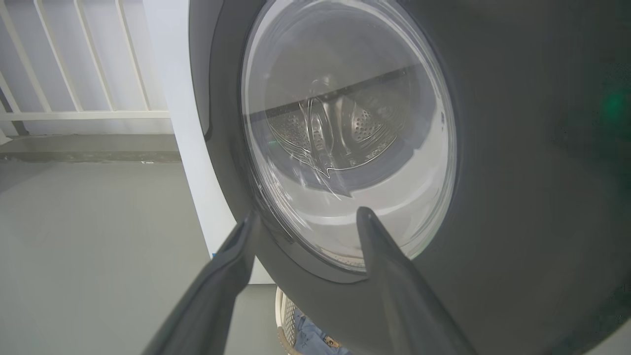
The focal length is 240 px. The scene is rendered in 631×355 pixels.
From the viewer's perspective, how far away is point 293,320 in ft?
1.711

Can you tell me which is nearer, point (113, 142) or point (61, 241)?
point (61, 241)

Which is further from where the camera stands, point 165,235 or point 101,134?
point 101,134

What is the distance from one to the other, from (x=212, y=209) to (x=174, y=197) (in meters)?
0.562

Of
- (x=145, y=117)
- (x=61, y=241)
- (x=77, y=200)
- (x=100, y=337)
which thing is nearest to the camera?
(x=100, y=337)

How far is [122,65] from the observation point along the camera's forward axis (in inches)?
41.93

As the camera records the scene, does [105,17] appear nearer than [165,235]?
No

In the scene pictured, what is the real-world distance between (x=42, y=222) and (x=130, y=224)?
1.065 ft

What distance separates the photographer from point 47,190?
3.169 feet

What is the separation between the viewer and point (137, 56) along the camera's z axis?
1.055 m

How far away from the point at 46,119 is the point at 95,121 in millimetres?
194

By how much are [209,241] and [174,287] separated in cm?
20.4

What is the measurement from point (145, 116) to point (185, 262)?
0.830 m

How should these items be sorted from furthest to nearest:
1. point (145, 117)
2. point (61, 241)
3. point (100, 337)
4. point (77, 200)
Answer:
point (145, 117) > point (77, 200) > point (61, 241) > point (100, 337)

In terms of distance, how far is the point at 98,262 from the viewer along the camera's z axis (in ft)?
2.239

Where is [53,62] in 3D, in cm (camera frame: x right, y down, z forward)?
(-115.0, -47.8, 101.0)

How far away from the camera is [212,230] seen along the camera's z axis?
1.749 feet

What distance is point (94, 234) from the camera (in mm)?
774

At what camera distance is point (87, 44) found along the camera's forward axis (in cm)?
99.9

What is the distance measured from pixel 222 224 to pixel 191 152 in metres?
0.170

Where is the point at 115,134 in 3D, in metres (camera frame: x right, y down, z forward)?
(-1.064, -0.190, 1.276)

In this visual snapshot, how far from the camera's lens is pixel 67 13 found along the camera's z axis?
0.938 m

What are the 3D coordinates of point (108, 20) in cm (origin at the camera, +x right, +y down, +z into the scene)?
(-86.1, -62.7, 97.5)
